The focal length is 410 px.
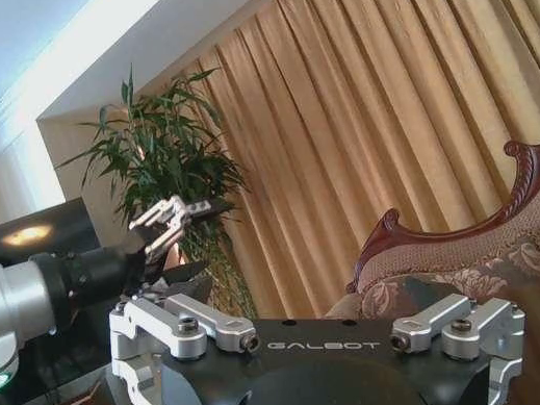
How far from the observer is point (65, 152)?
2705 mm

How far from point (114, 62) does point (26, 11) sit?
1.581ft

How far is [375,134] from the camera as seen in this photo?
2296 millimetres

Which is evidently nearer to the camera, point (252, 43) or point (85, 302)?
point (85, 302)

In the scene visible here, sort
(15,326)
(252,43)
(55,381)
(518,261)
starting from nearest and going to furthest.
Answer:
(15,326)
(518,261)
(55,381)
(252,43)

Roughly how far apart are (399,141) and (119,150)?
4.967ft

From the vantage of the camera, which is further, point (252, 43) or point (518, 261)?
point (252, 43)

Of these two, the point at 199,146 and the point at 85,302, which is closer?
the point at 85,302

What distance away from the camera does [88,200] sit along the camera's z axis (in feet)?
8.93

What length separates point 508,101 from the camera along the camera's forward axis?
6.169 ft

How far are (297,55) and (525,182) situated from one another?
1503 mm

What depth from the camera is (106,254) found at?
0.37 m

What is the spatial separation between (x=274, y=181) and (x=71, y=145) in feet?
4.52

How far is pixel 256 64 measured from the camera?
2611 mm

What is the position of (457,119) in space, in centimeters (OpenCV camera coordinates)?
(96.6, -43.0, 203.4)

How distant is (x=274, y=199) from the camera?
8.811ft

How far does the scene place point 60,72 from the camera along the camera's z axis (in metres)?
2.41

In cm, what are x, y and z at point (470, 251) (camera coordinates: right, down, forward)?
(79.0, 19.2, 156.4)

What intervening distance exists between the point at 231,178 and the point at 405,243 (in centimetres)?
103.5

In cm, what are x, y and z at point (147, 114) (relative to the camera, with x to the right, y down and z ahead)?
(-69.2, -50.3, 232.5)

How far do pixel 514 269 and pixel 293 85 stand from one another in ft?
5.38

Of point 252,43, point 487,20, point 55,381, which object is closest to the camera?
point 487,20

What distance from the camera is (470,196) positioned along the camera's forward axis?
6.779 feet
